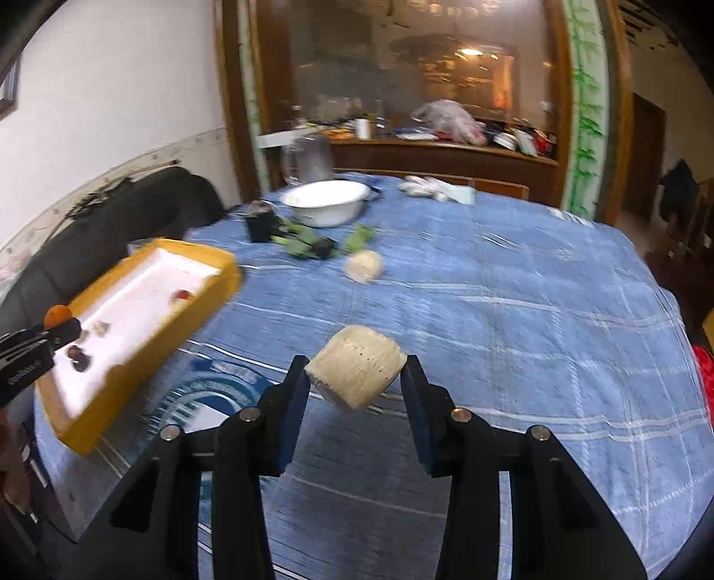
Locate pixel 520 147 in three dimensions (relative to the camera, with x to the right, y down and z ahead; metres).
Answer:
(0.545, -0.478, 0.677)

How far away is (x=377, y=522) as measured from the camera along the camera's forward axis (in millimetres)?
128

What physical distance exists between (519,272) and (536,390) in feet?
0.606

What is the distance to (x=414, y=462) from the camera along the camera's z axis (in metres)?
0.160

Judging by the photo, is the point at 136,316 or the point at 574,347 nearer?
the point at 574,347

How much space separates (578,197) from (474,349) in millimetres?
1048

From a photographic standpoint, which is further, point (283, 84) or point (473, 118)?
point (283, 84)

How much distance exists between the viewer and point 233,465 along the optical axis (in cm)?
5.5

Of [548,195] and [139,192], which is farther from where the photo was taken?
[139,192]

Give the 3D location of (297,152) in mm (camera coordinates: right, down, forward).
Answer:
(-118, -301, 518)

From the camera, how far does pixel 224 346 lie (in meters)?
0.259

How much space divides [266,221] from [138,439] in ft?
1.184

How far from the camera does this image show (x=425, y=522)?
12.4 centimetres

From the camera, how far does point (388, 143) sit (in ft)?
2.756

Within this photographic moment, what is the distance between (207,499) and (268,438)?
147 mm

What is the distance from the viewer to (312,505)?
0.139m

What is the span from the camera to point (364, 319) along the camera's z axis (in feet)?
0.915
